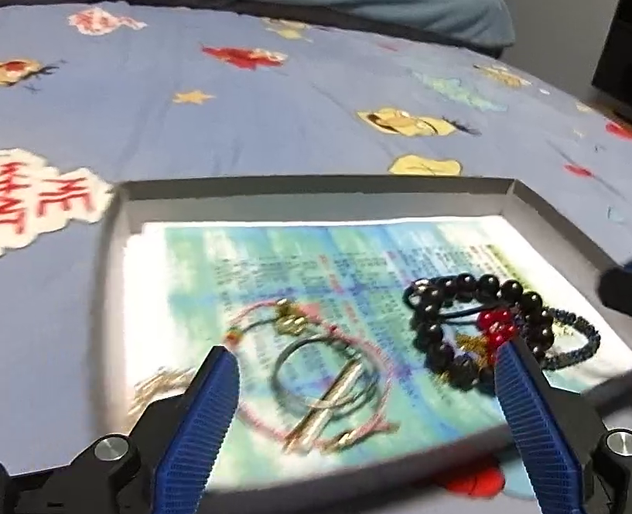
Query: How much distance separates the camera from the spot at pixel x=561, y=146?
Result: 58.3 cm
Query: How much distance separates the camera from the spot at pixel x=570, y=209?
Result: 41.2 cm
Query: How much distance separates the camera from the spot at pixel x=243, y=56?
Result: 65.6 cm
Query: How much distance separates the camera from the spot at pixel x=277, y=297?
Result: 25.2 cm
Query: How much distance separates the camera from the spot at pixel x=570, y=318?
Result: 26.6 cm
